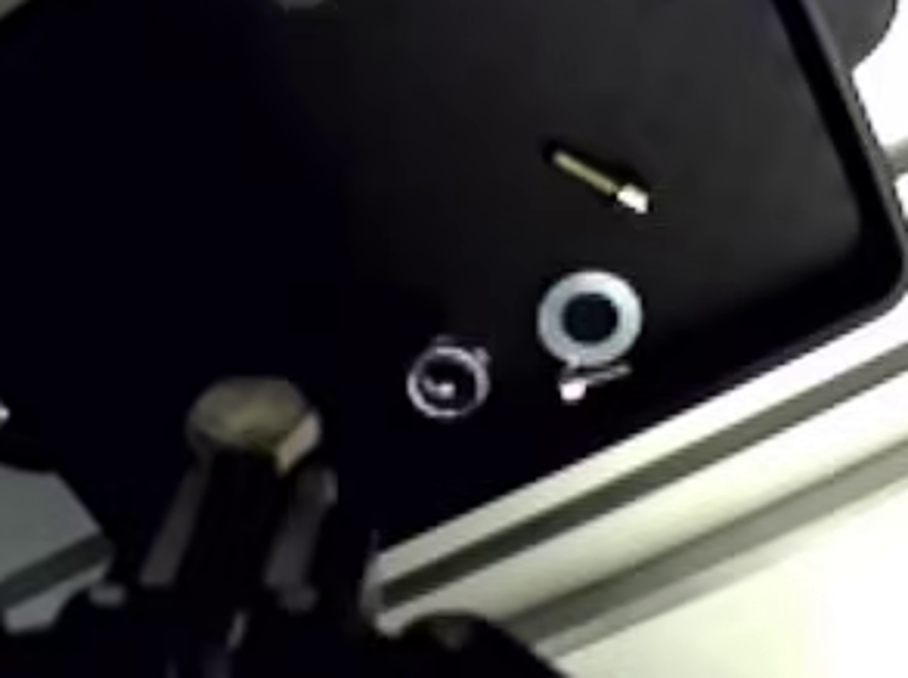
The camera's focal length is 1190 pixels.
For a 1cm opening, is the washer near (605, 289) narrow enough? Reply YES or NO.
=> NO.
